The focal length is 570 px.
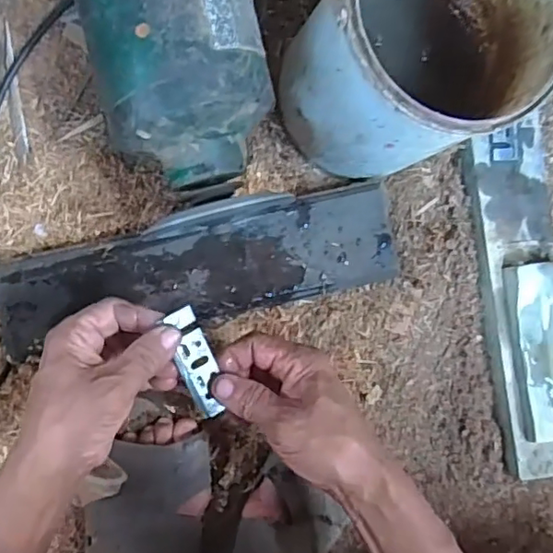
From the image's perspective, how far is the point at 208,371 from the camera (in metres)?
0.406

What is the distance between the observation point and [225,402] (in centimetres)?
40.2

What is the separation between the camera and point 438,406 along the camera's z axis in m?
0.622

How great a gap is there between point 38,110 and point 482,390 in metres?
0.529

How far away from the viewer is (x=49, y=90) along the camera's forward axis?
543 mm

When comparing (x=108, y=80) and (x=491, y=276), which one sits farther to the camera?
(x=491, y=276)

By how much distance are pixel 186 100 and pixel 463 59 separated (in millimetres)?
325

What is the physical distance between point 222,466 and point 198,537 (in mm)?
68

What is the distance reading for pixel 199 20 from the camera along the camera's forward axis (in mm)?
385

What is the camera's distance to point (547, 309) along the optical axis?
59.9 cm

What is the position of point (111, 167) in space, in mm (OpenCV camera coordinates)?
(-161, -106, 546)

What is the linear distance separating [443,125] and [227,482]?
36.5 centimetres

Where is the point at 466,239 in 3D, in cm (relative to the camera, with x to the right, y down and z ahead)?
(19.1, -3.7, 61.8)

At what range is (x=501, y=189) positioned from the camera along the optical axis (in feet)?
2.010

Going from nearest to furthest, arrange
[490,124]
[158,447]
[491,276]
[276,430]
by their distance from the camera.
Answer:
1. [276,430]
2. [490,124]
3. [158,447]
4. [491,276]

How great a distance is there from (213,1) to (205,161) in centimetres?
10.6

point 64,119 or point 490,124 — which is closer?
point 490,124

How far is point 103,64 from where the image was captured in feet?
1.324

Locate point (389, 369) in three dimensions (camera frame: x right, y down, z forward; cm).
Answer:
(11.4, 9.6, 61.0)

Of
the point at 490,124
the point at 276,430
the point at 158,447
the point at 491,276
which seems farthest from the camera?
the point at 491,276

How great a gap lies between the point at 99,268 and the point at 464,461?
1.384ft

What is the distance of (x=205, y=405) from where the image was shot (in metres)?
0.408

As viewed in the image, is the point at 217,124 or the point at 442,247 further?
the point at 442,247
